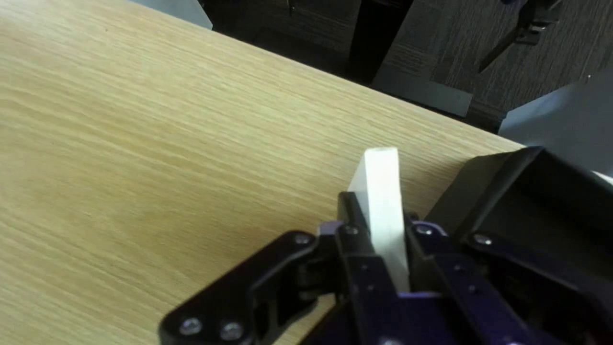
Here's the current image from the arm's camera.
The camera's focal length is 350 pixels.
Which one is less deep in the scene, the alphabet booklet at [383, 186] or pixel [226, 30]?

alphabet booklet at [383, 186]

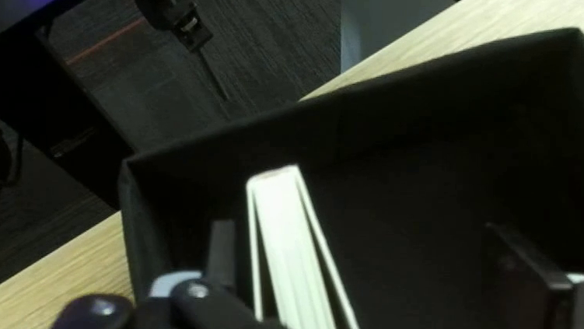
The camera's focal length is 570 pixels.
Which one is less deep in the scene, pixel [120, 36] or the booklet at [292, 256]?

booklet at [292, 256]

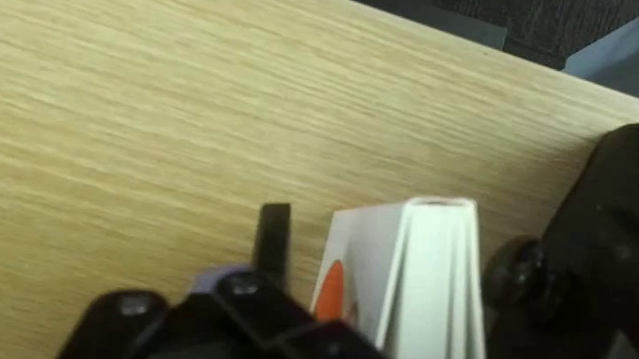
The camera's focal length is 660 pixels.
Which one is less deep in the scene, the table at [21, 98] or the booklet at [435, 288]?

booklet

